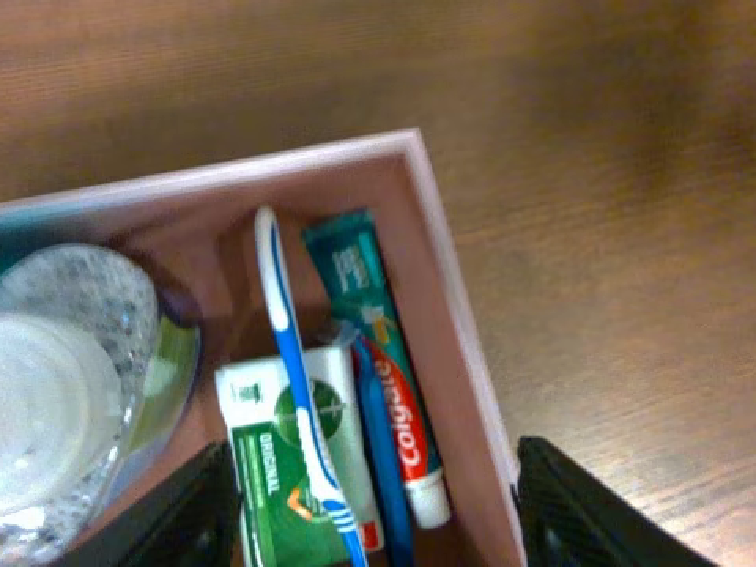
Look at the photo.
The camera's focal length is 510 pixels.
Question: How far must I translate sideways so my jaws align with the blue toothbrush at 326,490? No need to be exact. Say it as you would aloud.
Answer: left two centimetres

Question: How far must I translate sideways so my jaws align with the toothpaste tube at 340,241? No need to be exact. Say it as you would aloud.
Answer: left two centimetres

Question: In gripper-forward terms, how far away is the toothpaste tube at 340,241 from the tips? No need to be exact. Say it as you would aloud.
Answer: sixteen centimetres

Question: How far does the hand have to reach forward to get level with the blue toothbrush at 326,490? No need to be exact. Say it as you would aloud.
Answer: eight centimetres

